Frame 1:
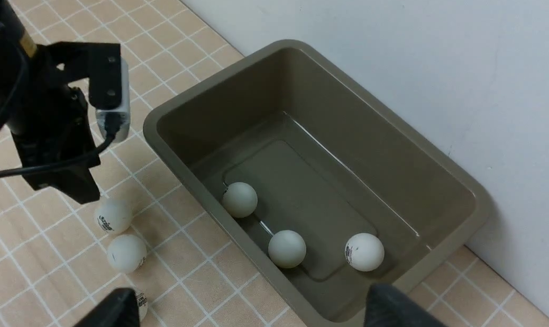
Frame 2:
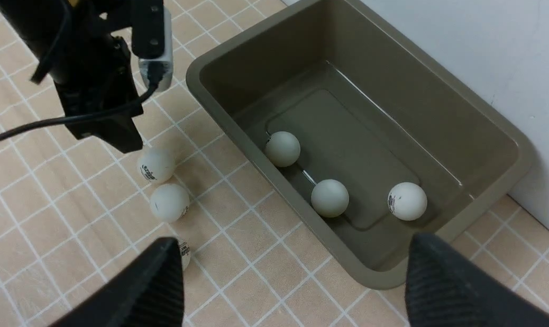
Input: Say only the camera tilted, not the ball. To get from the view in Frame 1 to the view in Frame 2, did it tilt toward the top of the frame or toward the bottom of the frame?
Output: Toward the bottom of the frame
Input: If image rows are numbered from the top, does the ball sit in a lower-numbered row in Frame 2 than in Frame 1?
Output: Yes
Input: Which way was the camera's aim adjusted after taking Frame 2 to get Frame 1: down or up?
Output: Up
